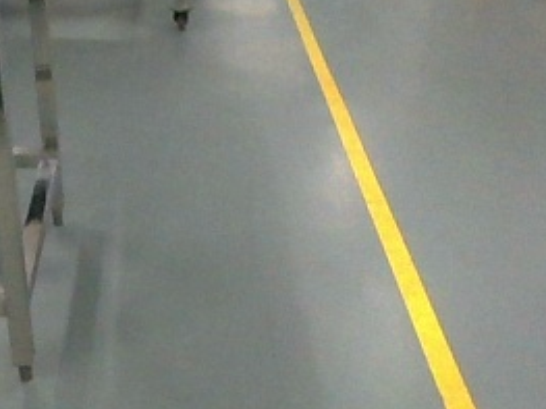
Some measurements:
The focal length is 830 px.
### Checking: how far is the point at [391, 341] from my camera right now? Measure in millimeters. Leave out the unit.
1723

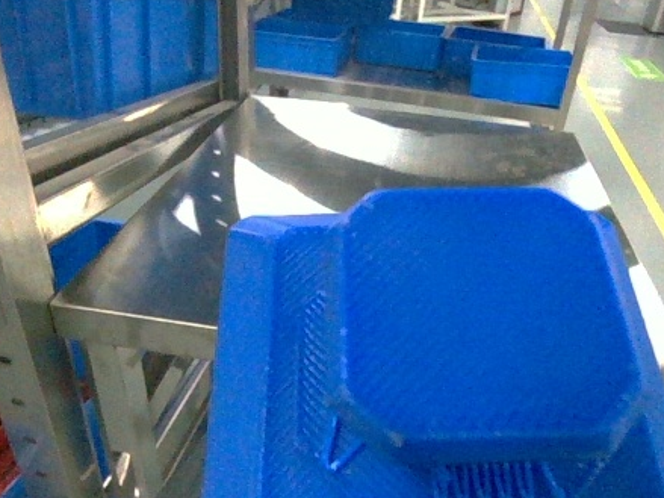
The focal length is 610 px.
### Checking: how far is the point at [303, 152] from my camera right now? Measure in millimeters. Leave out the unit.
865

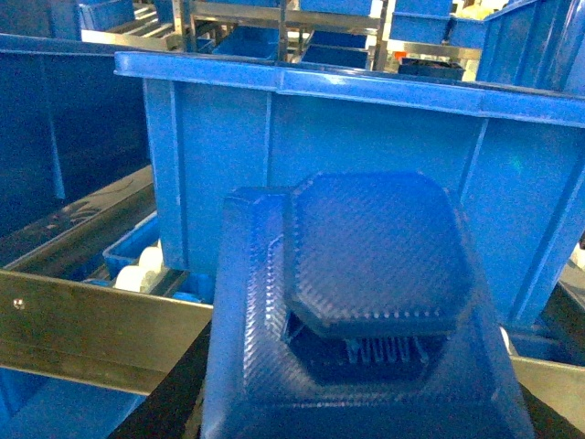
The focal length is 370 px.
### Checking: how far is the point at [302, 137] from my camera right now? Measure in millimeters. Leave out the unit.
250

